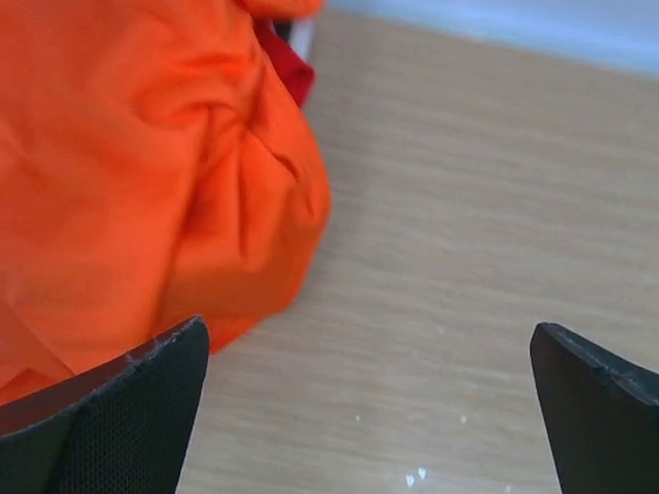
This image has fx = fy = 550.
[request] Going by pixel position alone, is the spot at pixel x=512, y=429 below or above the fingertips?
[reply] below
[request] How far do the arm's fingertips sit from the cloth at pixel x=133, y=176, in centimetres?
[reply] 23.2 cm
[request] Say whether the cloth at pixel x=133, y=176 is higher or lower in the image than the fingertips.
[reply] higher
